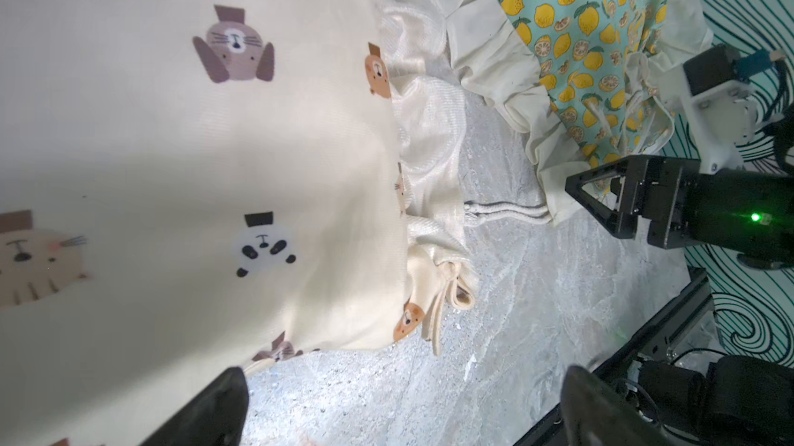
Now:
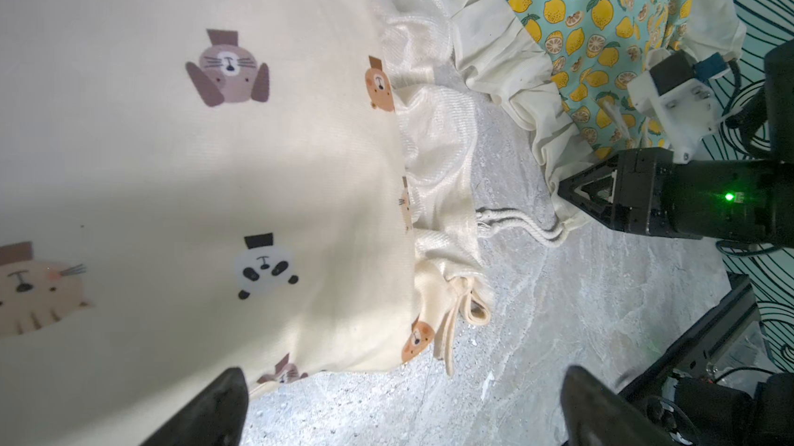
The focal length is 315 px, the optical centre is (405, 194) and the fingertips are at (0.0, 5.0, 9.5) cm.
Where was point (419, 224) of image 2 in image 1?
[410, 211]
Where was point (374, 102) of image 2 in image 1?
[373, 88]
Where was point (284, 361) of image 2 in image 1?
[280, 338]
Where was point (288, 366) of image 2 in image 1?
[284, 344]
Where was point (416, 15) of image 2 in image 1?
[411, 7]
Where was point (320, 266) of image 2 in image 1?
[317, 247]
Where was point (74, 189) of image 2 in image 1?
[76, 159]
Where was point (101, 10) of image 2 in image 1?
out of view
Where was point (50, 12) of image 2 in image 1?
out of view
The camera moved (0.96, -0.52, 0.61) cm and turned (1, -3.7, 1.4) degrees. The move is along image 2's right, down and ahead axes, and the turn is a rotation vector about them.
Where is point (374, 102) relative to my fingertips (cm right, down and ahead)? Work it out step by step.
Same point in image 1: (373, 88)
Lens distortion: small
Without the rotation = (373, 88) rotated by (-1, 3.7, -1.4) degrees = (391, 95)
Parallax in x = 391 - 374 = 17 px
Pixels from centre = 391 - 405 = -14 px
Depth = (focal length · move right - pixels from centre · move ahead) / parallax = (315 · 0.96 - (-14) · 0.61) / 17 = (302.4 - (-8.54)) / 17 = 310.94 / 17 = 18.3 cm
Right of the camera ≈ -1.8 cm
Down from the camera ≈ -5.0 cm
From the fingertips = (right, down, depth) - fingertips = (-1.8, -5.0, 18.3) - (0.0, 5.0, 9.5) = (-1.8, -10.0, 8.8) cm
Is that point where the fingertips would close? no
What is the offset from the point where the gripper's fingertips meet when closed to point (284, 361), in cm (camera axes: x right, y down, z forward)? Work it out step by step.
Same point in image 1: (280, 338)
Lens distortion: small
Without the rotation = (280, 338) rotated by (-1, 3.7, -1.4) degrees = (306, 344)
Parallax in x = 306 - 284 = 22 px
Pixels from centre = 306 - 405 = -99 px
Depth = (focal length · move right - pixels from centre · move ahead) / parallax = (315 · 0.96 - (-99) · 0.61) / 22 = (302.4 - (-60.39)) / 22 = 362.79 / 22 = 16.5 cm
Right of the camera ≈ -6.4 cm
Down from the camera ≈ 8.2 cm
From the fingertips = (right, down, depth) - fingertips = (-6.4, 8.2, 16.5) - (0.0, 5.0, 9.5) = (-6.4, 3.2, 7.0) cm
Is that point where the fingertips would close? no
